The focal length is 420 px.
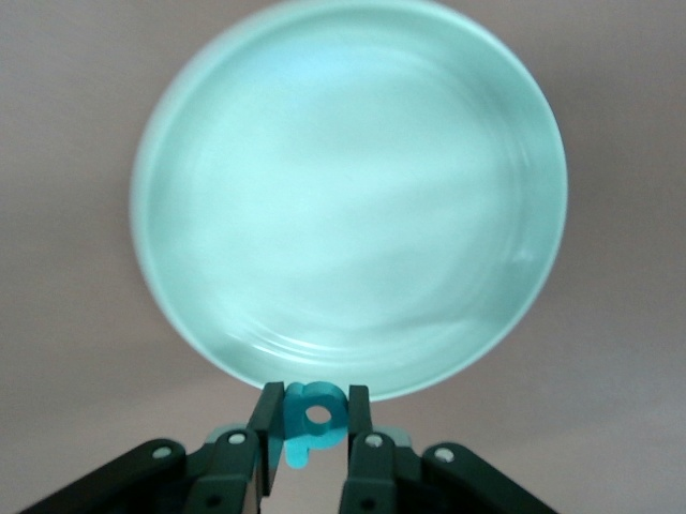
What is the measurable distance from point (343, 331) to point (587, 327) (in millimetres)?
156

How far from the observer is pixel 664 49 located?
0.632ft

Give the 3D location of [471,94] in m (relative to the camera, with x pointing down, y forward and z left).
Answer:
(-0.074, 0.187, -0.057)

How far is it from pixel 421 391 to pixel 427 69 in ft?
0.628

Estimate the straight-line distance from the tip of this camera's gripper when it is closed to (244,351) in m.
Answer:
0.077

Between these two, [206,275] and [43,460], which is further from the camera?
[43,460]

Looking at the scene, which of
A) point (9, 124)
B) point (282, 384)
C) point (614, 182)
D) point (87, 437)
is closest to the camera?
point (282, 384)

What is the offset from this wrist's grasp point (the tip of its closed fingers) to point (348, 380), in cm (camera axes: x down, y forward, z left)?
(1.1, 7.6, -1.3)

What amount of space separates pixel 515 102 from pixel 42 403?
0.304 m

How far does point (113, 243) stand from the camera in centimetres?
20.7

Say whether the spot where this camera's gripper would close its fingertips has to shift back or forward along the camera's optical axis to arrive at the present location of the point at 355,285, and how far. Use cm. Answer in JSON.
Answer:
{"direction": "forward", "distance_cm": 6.3}

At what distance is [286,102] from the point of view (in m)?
0.183

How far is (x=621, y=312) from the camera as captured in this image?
0.258 m

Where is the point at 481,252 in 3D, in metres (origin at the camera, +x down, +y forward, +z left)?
(-0.004, 0.223, -0.073)

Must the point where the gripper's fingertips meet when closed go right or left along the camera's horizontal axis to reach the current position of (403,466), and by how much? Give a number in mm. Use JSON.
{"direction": "right", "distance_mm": 26}

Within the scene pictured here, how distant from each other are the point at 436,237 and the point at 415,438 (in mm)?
153

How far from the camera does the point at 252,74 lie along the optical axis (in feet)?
0.563

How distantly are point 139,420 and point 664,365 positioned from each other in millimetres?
348

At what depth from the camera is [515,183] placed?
0.207 metres

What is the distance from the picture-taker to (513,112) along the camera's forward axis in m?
0.187

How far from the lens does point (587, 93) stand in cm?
19.8

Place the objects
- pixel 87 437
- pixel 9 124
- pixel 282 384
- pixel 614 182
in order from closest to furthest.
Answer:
pixel 282 384, pixel 9 124, pixel 614 182, pixel 87 437

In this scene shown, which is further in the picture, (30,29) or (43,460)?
(43,460)

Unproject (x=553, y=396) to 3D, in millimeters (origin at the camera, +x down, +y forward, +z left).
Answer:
(95, 283, -143)

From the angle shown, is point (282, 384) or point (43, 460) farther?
point (43, 460)

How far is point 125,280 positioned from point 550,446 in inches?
12.18

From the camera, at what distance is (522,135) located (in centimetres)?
19.2
